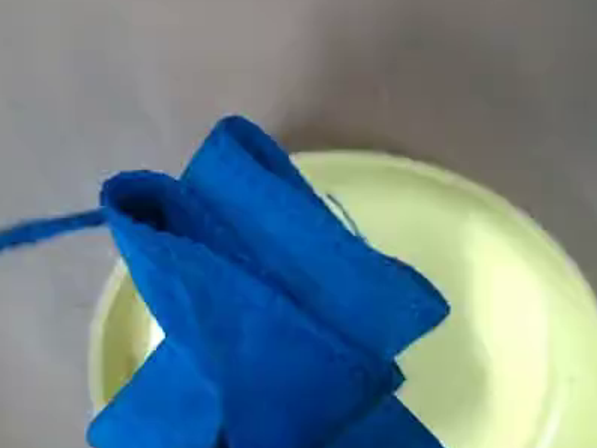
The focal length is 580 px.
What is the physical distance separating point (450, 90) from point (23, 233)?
0.166 m

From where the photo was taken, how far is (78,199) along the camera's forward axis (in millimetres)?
217

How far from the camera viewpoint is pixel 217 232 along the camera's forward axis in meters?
0.131

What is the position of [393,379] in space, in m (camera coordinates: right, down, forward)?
(0.021, 0.034, 0.129)

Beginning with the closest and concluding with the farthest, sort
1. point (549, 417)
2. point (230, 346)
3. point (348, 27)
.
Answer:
point (230, 346)
point (348, 27)
point (549, 417)

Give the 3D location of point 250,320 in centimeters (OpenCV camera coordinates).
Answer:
(-1.0, 2.0, 12.3)

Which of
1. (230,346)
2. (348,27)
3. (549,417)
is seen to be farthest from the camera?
(549,417)

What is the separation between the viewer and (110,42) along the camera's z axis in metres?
0.197

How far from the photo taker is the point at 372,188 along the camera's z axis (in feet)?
0.640

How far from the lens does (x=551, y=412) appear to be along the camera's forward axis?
218 mm

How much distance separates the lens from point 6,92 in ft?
0.682

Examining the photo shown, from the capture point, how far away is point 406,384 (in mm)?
219

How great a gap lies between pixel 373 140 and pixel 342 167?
1.5cm

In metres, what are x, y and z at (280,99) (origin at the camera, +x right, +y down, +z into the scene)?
(-0.006, -0.042, 0.196)

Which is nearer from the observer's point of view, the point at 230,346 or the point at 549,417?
the point at 230,346

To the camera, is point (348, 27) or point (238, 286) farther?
point (348, 27)

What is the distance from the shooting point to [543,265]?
0.650 feet

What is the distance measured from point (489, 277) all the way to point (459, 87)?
67 millimetres

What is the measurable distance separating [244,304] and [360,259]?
0.027 m

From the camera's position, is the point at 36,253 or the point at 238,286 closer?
the point at 238,286

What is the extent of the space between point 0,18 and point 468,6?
157 mm

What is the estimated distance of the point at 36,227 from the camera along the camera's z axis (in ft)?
0.732

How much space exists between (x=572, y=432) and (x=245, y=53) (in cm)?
18.2
